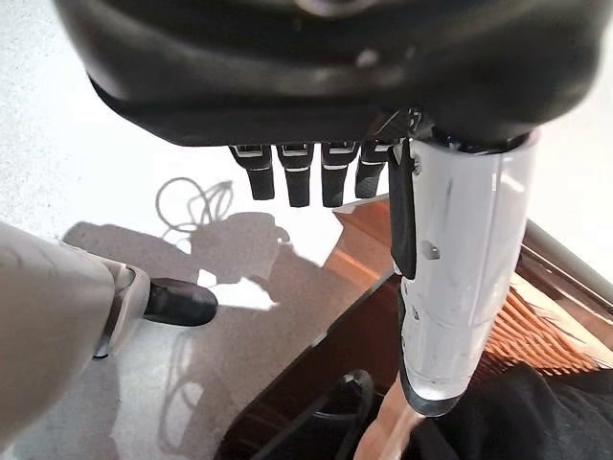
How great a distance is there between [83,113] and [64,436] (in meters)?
0.443

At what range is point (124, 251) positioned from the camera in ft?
1.483

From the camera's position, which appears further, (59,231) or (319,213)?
(319,213)

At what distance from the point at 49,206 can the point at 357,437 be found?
0.480 metres

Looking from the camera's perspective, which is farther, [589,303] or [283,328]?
[283,328]

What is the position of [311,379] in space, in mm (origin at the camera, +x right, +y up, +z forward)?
(-3, -181, 365)

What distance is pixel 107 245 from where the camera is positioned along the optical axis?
1.461 ft

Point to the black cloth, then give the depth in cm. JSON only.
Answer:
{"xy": [521, 423], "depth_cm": 15.6}

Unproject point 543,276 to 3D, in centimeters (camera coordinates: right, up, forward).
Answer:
(21.0, -4.6, 28.3)

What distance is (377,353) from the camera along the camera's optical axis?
1.038 ft

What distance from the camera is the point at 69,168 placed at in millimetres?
443

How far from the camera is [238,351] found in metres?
0.490

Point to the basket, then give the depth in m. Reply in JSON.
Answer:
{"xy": [550, 330], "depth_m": 0.213}

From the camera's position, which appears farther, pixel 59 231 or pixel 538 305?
pixel 59 231

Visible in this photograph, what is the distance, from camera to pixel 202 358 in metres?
0.469

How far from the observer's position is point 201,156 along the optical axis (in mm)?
519

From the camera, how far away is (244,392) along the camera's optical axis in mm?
480

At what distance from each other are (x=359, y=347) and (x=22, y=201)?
478mm

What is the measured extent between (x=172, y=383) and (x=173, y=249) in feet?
0.638
